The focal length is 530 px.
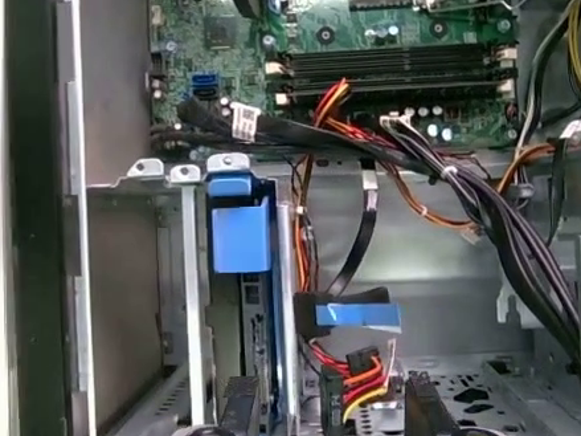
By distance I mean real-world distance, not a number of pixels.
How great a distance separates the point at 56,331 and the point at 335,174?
21.0 centimetres

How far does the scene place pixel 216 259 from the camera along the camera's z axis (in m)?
0.211

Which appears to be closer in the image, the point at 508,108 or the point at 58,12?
the point at 58,12

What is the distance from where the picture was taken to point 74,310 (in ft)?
0.675

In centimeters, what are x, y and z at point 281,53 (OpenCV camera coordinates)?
(-0.6, -10.5, 33.1)

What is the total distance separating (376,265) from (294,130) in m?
0.132

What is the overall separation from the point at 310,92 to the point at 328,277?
0.127 metres

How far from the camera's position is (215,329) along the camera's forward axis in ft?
0.716

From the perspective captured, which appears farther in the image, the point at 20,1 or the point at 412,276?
the point at 412,276

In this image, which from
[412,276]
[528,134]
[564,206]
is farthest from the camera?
[412,276]

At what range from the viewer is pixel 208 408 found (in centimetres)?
21.9

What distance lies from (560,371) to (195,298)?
0.734 ft

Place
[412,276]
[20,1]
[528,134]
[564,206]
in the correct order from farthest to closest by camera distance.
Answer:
[412,276], [528,134], [564,206], [20,1]

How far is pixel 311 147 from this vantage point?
0.283 metres

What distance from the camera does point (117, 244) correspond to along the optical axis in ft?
0.969

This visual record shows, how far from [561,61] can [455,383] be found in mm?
222

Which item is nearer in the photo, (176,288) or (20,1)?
(20,1)

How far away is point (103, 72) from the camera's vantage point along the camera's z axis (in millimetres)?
284

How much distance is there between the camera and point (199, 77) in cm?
34.4

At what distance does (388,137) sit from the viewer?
29.5cm

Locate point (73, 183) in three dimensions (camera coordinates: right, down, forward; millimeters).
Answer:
(-84, -13, 204)

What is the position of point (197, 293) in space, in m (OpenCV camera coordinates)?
(-0.037, 0.030, 0.216)

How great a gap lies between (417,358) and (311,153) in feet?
0.560
